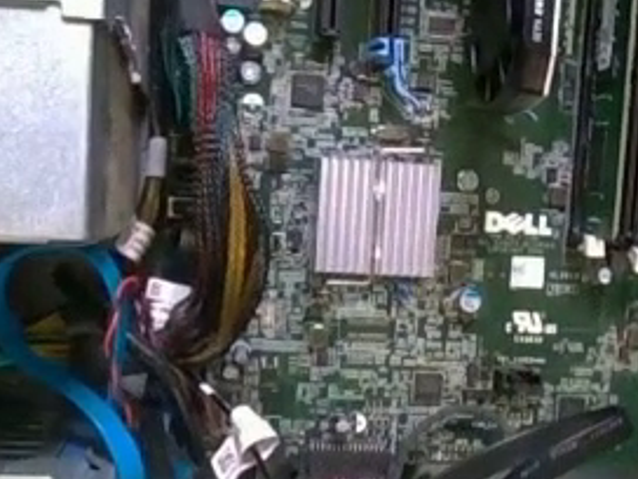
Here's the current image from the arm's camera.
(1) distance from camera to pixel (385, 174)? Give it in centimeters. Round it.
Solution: Pixel (385, 174) sits about 33 centimeters away.
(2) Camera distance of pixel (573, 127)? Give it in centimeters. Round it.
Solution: It's roughly 35 centimeters from the lens.
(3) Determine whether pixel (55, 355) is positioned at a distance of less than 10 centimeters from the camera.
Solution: Nope.
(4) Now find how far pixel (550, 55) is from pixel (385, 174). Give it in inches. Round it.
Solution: Approximately 3 inches.
